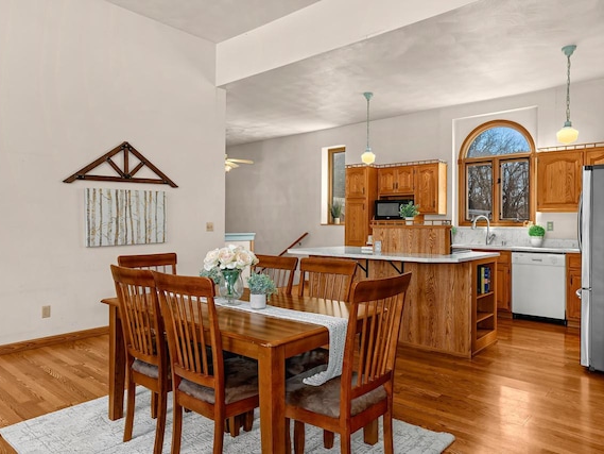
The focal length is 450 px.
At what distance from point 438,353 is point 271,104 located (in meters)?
4.23

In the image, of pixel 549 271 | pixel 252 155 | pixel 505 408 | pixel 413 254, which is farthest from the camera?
pixel 252 155

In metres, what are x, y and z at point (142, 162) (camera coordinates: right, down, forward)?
(-1.68, -0.69, 4.82)

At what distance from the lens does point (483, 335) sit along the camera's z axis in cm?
410

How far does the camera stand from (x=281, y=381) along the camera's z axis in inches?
69.2

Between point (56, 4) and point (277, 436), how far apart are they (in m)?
4.36

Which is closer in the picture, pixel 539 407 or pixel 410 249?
pixel 539 407

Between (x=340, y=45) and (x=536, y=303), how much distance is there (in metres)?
3.66

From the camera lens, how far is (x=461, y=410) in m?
2.74

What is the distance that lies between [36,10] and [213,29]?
1.70m

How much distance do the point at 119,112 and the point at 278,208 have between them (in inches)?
186

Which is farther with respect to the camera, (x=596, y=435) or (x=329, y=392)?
(x=596, y=435)

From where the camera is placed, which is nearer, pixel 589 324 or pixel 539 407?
pixel 539 407

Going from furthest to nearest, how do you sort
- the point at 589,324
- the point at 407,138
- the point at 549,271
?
the point at 407,138, the point at 549,271, the point at 589,324

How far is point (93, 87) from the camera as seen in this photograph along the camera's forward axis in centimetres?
447

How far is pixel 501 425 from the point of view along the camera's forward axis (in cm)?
253

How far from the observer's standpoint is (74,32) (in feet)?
14.2

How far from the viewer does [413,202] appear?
6.73 meters

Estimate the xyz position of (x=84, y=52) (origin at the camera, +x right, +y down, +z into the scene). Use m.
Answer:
(-2.09, -1.68, 4.40)

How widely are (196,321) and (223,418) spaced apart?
45 cm

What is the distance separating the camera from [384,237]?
471 centimetres

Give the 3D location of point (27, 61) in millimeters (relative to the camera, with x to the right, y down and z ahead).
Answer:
(-2431, -1466, 4059)

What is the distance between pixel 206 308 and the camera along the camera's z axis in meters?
2.34
